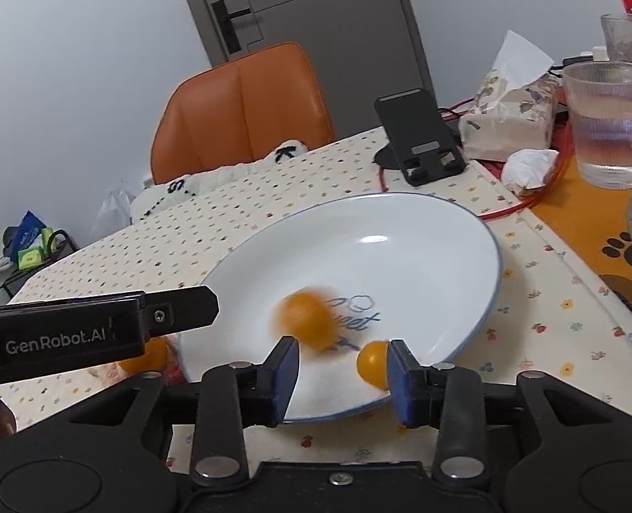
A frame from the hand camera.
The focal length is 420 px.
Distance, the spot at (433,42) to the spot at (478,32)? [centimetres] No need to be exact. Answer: 40 cm
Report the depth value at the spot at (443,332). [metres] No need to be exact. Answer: 0.22 m
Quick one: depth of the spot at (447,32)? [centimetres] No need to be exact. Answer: 133 cm
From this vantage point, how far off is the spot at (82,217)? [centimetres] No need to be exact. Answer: 182 cm
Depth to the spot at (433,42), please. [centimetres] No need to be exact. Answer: 149 cm
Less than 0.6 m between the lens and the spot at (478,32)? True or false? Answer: false
